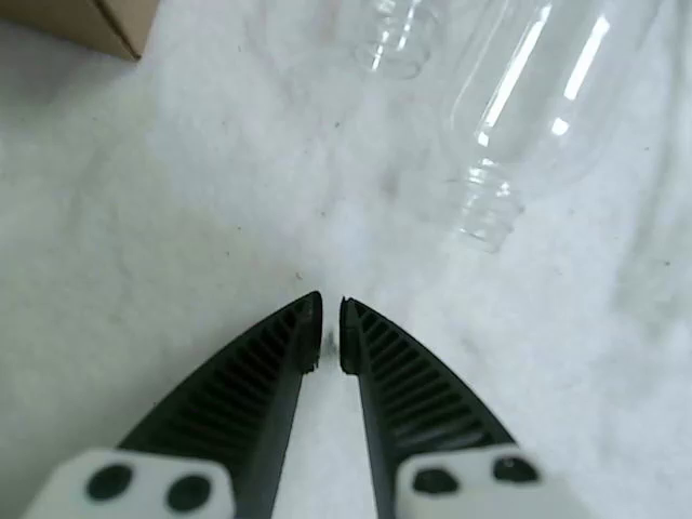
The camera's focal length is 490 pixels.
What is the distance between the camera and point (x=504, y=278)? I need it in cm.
Point (x=504, y=278) sits about 15 centimetres away.

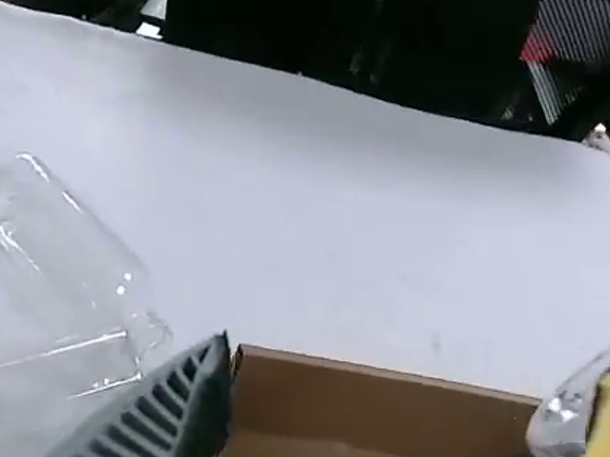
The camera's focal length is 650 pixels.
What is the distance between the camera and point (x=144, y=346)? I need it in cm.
Point (x=144, y=346) sits about 29 centimetres away.

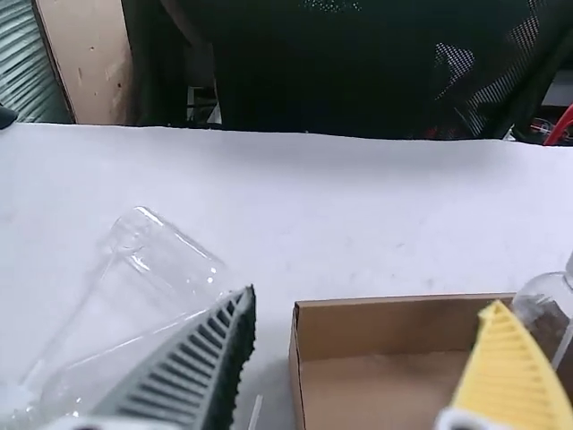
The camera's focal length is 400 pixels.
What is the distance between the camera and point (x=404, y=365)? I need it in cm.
Point (x=404, y=365) sits about 25 centimetres away.

